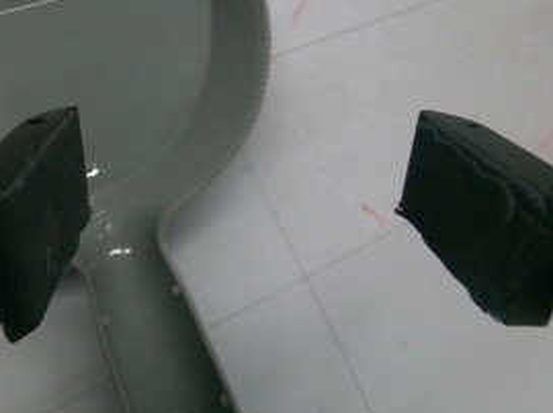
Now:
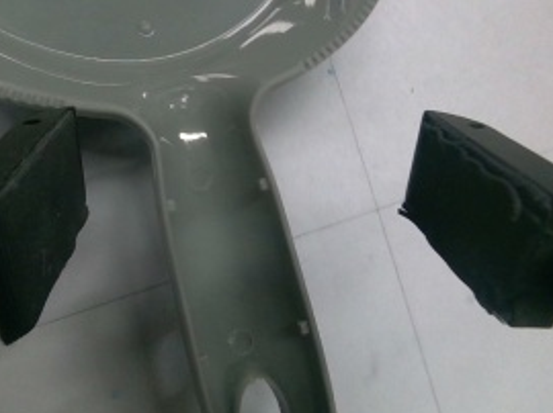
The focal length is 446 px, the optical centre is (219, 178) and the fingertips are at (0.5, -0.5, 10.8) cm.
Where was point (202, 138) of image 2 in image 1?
[132, 256]
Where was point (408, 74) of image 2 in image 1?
[317, 155]
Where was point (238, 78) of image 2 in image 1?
[153, 200]
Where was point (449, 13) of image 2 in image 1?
[347, 95]
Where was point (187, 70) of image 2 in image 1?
[120, 197]
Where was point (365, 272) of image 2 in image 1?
[301, 334]
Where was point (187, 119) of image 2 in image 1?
[113, 243]
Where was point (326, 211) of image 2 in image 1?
[259, 287]
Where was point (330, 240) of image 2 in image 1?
[265, 311]
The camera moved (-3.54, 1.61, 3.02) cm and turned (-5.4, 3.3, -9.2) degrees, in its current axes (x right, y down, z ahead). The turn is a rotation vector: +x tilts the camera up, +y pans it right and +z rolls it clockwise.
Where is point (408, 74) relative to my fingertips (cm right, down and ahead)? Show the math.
In image 1: (317, 155)
Lens distortion: small
With the camera's turn undone = (317, 155) rotated by (5.4, -3.3, 9.2) degrees = (297, 127)
Shift in x = 297 - 408 = -111 px
Pixels from centre = 297 - 219 = 78 px
Depth = (focal length × move right - pixels from centre × move ahead) / shift = (446 × (-3.54) - 78 × 3.02) / (-111) = (-1578.84 - 235.56) / (-111) = -1814.4 / (-111) = 16.3 cm
Right of the camera = (x - centre x) × depth / focal length = (408 - 219) × 16.3 / 446 = 6.9 cm
Down from the camera = (y - centre y) × depth / focal length = (74 - 178) × 16.3 / 446 = -3.8 cm
Offset = (right, down, depth) - fingertips = (6.9, -3.8, 16.3) - (0.5, -0.5, 10.8) = (6.4, -3.3, 5.5) cm
If I closed now, would that point be between the fingertips? no
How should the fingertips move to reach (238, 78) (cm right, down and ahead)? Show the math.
In image 1: (153, 200)
Lens distortion: small
With the camera's turn undone = (153, 200) rotated by (5.4, -3.3, 9.2) degrees = (127, 145)
Shift in x = 127 - 238 = -111 px
Pixels from centre = 127 - 219 = -92 px
Depth = (focal length × move right - pixels from centre × move ahead) / shift = (446 × (-3.54) - (-92) × 3.02) / (-111) = (-1578.84 - (-277.84)) / (-111) = -1301 / (-111) = 11.7 cm
Right of the camera = (x - centre x) × depth / focal length = (238 - 219) × 11.7 / 446 = 0.5 cm
Down from the camera = (y - centre y) × depth / focal length = (78 - 178) × 11.7 / 446 = -2.6 cm
Offset = (right, down, depth) - fingertips = (0.5, -2.6, 11.7) - (0.5, -0.5, 10.8) = (0.0, -2.1, 0.9) cm
If I closed now, would that point be between the fingertips? no
